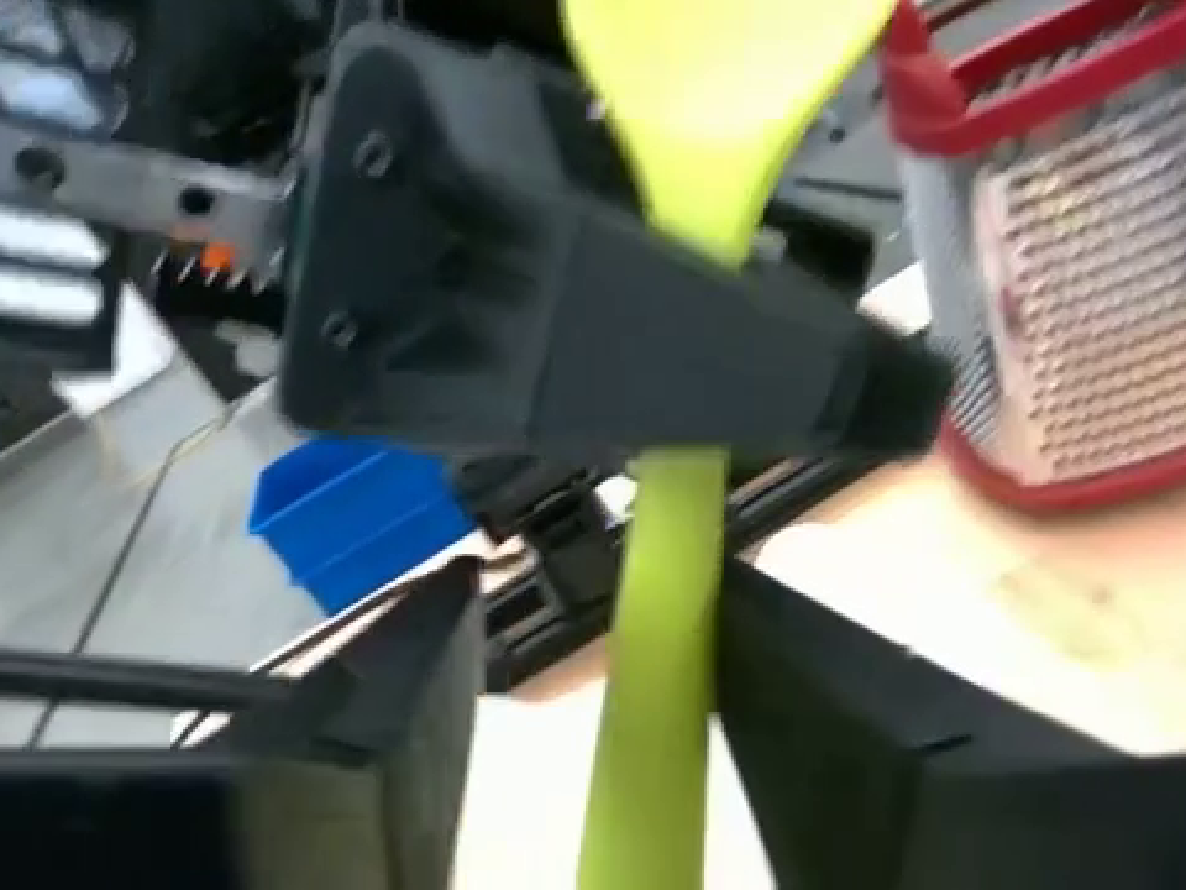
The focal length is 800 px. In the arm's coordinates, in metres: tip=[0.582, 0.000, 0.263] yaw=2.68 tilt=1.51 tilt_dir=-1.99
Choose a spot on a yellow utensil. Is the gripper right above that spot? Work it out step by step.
Yellow utensil: at (717, 72)
Spot straight below the gripper: (586, 585)
Gap right in the picture ≈ 0.044 m
Gap up in the picture ≈ 0.011 m
Picture right, in the arm's axes = (cos(yaw), sin(yaw)) = (cos(2.68), sin(2.68)) = (-0.895, 0.445)
Picture up, in the arm's axes = (-sin(yaw), cos(yaw)) = (-0.445, -0.895)
Move = gap right × picture right + gap up × picture up = 0.044 × (-0.895, 0.445) + 0.011 × (-0.445, -0.895) = (-0.044, 0.010) m
New position = tip + move = (0.582, 0.000) + (-0.044, 0.010) = (0.538, 0.010) m
Length of the move = √((-0.044)² + 0.010²) = 0.045 m
Lined up (within 0.02 m)? 0.045 ≥ 0.02, so no
